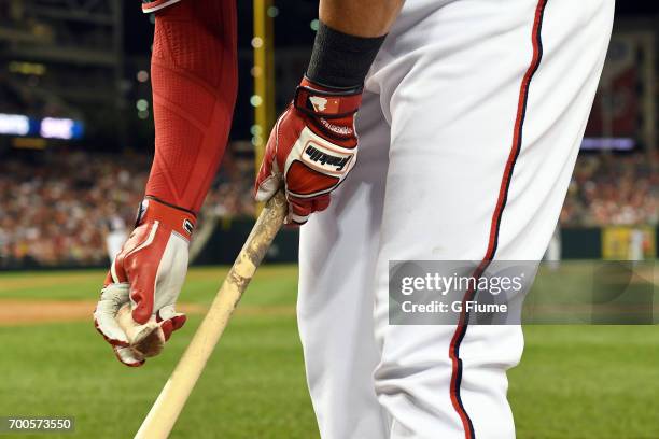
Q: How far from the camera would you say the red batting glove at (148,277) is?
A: 1.36 m.
